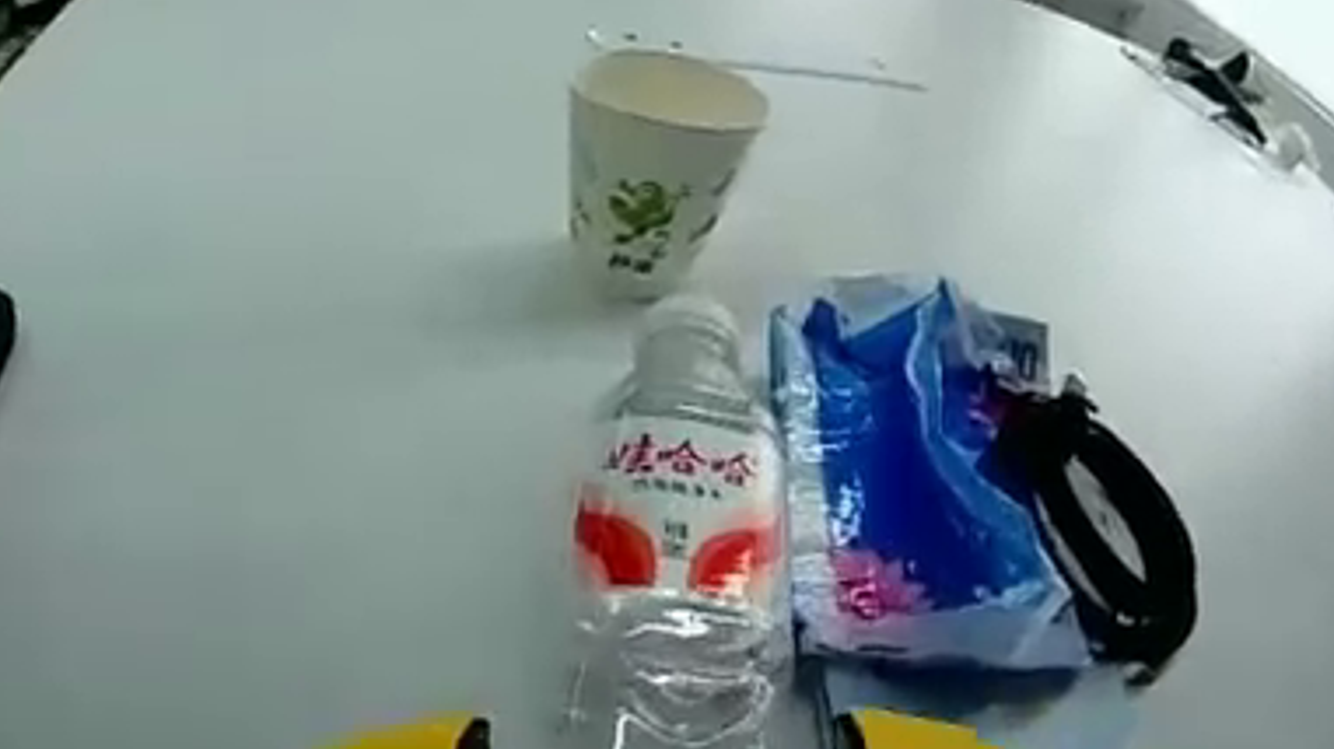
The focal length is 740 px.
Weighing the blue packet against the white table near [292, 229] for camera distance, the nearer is the blue packet.
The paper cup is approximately 60 millimeters in width.
